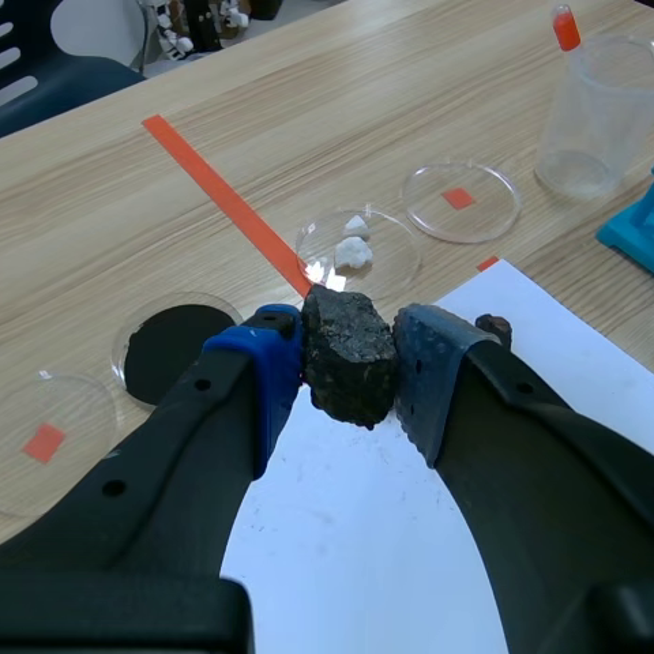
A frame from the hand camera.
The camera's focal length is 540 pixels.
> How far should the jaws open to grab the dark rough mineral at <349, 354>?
Around 2.5 centimeters.
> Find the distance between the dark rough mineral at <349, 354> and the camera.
Around 14.0 centimeters.
